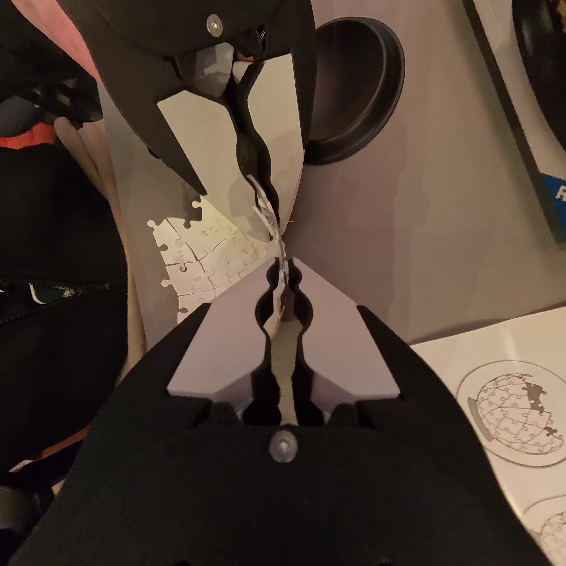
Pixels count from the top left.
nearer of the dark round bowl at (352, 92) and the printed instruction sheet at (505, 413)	the printed instruction sheet
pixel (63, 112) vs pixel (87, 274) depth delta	39.1 centimetres
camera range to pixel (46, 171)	25.3 centimetres
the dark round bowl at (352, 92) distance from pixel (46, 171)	31.4 centimetres
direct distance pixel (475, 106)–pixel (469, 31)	4.1 centimetres
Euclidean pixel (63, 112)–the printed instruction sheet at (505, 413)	102.8 centimetres
